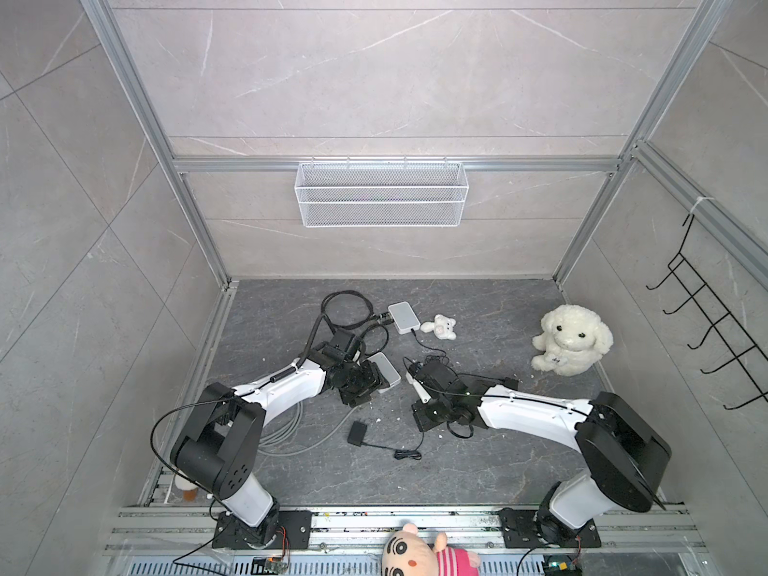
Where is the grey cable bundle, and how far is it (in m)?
(300, 410), 0.913 m
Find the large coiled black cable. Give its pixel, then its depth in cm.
(335, 294), 117.3 cm
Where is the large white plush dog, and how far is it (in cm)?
(572, 341), 86.9 cm
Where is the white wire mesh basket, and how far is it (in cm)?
(408, 198), 96.2 cm
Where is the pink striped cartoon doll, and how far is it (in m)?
(411, 552), 0.659 m
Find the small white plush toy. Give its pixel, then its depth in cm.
(441, 326), 105.2 cm
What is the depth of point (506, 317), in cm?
113.0
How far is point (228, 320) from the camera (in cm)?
112.6
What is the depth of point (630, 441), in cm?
48.4
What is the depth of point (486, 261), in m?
1.225
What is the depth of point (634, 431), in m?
0.466
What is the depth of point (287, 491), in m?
0.804
